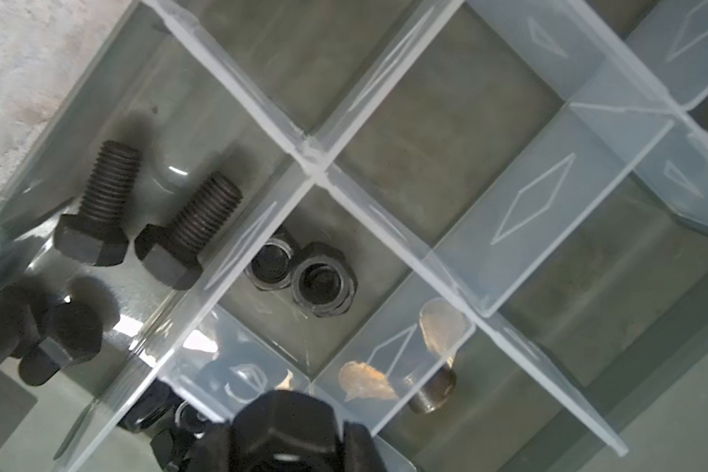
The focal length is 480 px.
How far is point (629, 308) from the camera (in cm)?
19.7
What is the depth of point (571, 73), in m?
0.15
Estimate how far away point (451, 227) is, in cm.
19.0
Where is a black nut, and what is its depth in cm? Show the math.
Position in the image: (287, 447)
Edges: (232, 457), (340, 457)
Size in pixels = 340 − 232 = 108 px
True size ≈ 2.0 cm
Distance from the camera = focal length × true size ÷ size in pixels = 480 × 2.0 ÷ 108 = 8.9 cm
